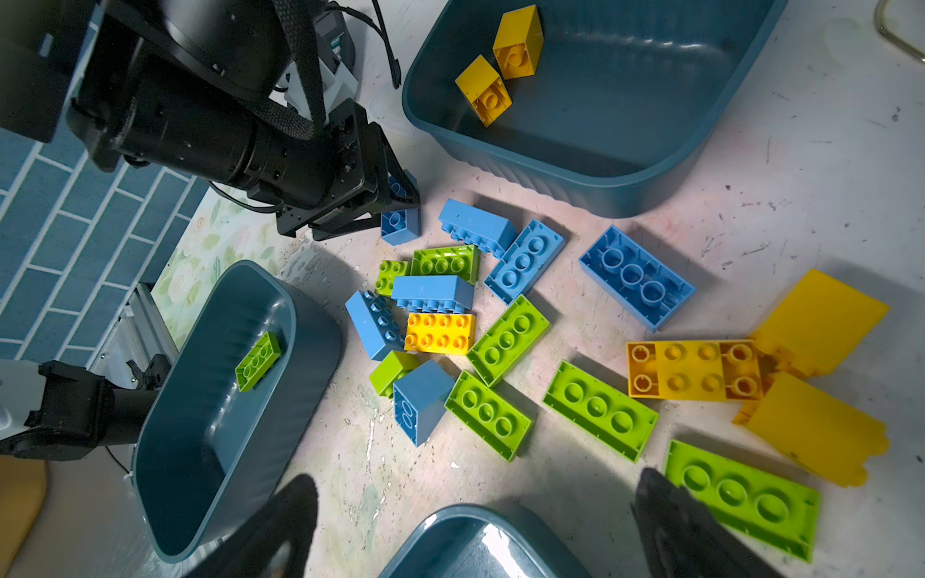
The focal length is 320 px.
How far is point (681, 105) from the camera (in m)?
0.242
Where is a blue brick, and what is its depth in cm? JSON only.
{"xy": [650, 290], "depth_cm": 21.0}
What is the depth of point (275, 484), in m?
0.324
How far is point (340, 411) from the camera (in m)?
0.317
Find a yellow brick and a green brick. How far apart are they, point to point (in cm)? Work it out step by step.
Yellow brick: at (438, 332), depth ≈ 27.8 cm
Green brick: at (753, 500), depth ≈ 16.8 cm
Gap in the image plane ≈ 18.7 cm
Depth gap = 27.8 − 16.8 = 11.0 cm
Distance = √(gap in the image plane² + depth gap²) = √(18.7² + 11.0²) = 21.7 cm
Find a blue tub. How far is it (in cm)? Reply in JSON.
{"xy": [602, 131], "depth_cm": 26.4}
